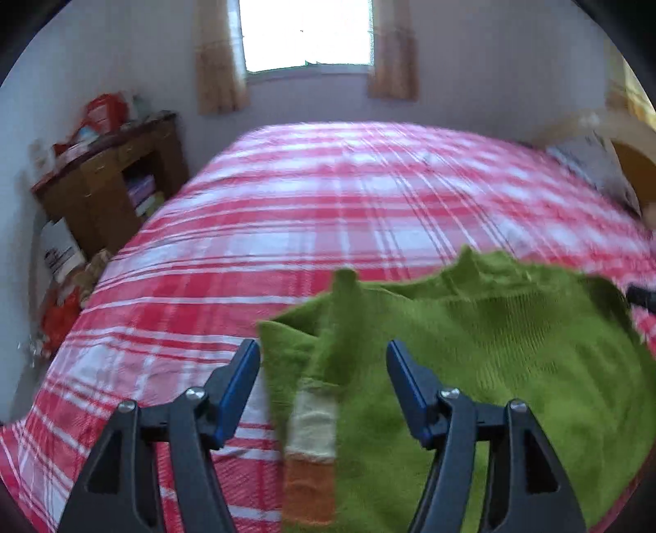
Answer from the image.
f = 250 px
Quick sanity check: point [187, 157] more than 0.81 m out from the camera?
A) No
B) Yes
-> B
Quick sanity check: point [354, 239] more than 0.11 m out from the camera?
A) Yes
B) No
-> A
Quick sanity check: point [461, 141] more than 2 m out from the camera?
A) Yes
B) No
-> B
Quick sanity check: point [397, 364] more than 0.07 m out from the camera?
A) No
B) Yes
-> B
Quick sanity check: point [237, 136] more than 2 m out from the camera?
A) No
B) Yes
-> A
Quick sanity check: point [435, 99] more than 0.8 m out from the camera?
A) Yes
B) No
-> A
